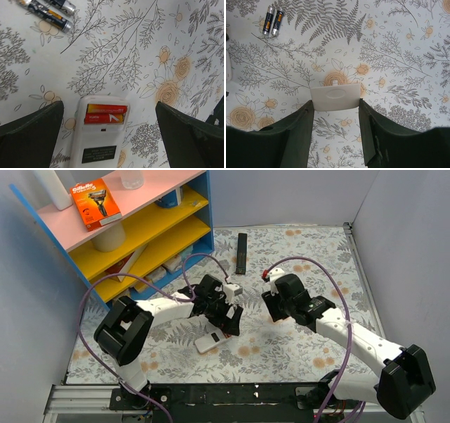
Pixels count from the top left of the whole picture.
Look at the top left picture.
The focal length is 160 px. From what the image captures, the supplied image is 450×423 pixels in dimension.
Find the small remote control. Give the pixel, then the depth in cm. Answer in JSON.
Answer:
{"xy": [98, 146], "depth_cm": 16.1}

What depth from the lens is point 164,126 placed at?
5.00 inches

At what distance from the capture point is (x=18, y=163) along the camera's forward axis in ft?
0.25

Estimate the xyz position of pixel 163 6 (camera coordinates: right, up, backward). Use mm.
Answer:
(56, 85, -175)

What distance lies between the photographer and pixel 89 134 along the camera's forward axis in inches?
6.07

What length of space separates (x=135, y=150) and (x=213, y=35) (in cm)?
19.2

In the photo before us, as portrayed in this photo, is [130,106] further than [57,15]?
Yes

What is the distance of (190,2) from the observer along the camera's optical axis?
0.620 feet

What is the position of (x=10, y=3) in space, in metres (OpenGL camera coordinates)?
(-0.076, 0.060, -0.118)

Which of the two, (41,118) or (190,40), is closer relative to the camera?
(41,118)

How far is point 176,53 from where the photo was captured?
0.20 meters

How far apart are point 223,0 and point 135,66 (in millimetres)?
157

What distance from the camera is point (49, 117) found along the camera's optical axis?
11.7 centimetres

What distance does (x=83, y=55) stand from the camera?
0.15m

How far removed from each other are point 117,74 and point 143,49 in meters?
0.04

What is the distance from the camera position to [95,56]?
15.6 centimetres

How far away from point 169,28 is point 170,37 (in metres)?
0.01

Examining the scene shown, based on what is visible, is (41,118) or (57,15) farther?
(57,15)
